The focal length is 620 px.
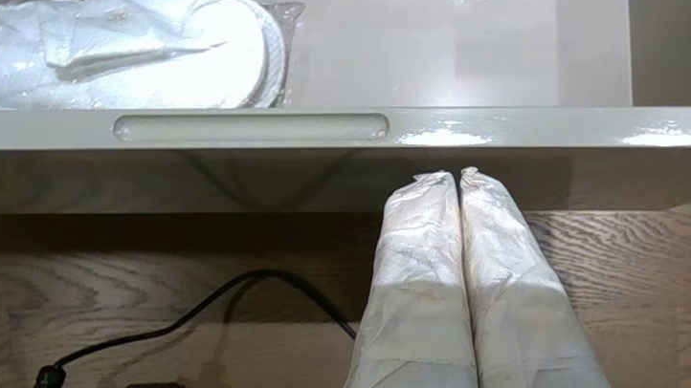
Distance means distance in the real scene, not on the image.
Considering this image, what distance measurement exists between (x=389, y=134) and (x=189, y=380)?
0.673 metres

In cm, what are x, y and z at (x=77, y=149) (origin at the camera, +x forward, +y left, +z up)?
(28.8, 11.9, 1.9)

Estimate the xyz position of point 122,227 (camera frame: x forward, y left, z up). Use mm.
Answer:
(889, 310, -49)

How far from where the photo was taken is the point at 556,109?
0.872 feet

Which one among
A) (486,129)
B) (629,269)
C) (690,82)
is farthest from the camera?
(629,269)

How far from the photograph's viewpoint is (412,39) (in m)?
0.476

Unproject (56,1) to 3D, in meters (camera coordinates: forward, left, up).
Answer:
(0.473, 0.207, 0.139)

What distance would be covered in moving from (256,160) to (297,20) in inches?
8.96

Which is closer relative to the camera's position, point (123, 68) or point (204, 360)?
point (123, 68)

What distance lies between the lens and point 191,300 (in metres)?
0.855

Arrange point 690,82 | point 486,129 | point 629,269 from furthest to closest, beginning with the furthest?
point 629,269 → point 690,82 → point 486,129

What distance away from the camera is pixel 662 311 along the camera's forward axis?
0.778 meters

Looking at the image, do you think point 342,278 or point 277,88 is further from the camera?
point 342,278

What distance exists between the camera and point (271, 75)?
0.464 m

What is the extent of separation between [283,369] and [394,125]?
62.4cm

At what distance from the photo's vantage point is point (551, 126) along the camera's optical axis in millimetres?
265

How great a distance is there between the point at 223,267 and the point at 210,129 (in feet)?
1.977

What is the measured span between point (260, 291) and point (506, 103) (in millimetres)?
498

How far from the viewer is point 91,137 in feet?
0.934

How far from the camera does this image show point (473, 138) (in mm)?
266

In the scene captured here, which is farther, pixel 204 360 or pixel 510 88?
pixel 204 360

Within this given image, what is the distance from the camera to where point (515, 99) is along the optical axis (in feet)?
1.493

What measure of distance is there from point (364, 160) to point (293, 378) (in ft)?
1.945
